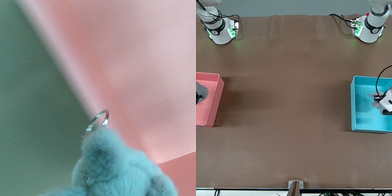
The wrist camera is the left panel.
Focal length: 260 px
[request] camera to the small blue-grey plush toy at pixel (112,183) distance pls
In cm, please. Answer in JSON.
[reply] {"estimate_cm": 14.4}
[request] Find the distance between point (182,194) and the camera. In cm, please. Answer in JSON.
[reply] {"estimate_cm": 33.8}
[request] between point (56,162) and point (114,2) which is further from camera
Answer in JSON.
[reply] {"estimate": "point (56,162)"}
